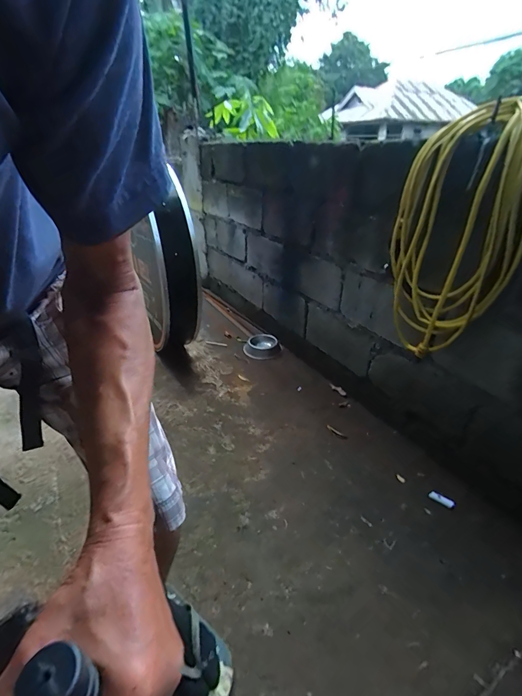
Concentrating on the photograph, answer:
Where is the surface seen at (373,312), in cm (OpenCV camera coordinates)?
(41.5, -13.1, 130.2)

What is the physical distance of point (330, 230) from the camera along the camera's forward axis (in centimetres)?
145.7

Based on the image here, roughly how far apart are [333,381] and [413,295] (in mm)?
619

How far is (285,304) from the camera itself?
1.82m

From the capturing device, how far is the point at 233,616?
0.80 m

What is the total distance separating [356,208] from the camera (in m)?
1.30

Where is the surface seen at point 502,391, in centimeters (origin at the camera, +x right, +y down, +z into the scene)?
(64.3, 11.7, 94.5)

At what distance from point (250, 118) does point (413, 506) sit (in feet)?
7.86

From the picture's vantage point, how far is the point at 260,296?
2039 mm

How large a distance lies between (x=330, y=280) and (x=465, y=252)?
1.902 feet

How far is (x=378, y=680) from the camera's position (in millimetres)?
724

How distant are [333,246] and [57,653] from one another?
144.4 cm

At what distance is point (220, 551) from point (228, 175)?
186.2cm

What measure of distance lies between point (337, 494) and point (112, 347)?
1.01m

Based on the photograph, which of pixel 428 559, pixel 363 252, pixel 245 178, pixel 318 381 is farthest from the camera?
pixel 245 178

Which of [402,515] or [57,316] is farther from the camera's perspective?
[402,515]

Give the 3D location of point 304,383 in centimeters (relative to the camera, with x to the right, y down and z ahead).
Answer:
(19.9, 16.5, 164.3)

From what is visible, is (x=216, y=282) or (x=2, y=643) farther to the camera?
(x=216, y=282)

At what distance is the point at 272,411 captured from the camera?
1.51 m

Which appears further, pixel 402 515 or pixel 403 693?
pixel 402 515

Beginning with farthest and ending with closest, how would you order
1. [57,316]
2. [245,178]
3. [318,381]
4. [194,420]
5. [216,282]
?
1. [216,282]
2. [245,178]
3. [318,381]
4. [194,420]
5. [57,316]

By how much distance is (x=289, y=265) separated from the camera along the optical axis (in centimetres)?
170.6

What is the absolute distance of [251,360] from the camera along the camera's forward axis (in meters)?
1.83
